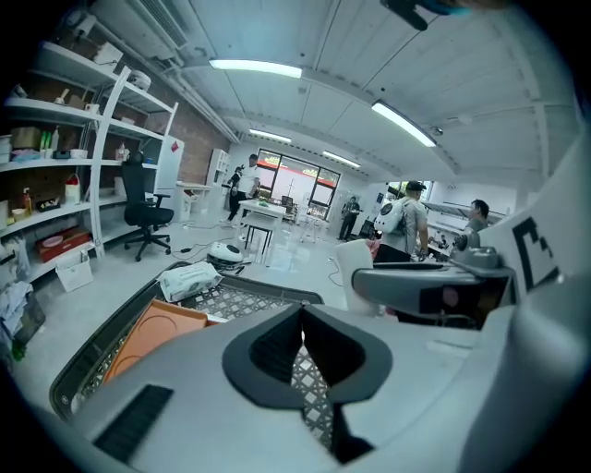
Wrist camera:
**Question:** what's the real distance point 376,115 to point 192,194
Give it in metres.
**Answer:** 4.17 meters

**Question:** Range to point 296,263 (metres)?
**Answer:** 2.39 meters

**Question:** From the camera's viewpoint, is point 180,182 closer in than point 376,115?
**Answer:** No

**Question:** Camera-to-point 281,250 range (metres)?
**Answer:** 2.72 meters

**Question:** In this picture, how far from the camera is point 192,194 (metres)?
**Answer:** 2.70 meters

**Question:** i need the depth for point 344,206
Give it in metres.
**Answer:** 4.72 meters

